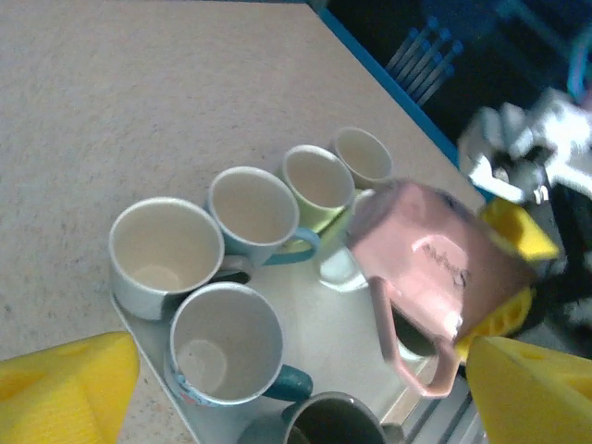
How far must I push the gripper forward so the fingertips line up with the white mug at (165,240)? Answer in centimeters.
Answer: Roughly 19.1 cm.
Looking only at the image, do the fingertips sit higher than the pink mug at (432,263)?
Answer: No.
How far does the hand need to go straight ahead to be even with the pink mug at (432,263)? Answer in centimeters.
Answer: Roughly 10.9 cm.
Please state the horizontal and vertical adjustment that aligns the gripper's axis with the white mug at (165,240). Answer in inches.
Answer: Left 4.5 in, then down 3.1 in.
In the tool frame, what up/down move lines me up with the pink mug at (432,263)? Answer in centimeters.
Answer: Down 4.3 cm.
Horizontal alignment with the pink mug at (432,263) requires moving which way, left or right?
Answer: Right.
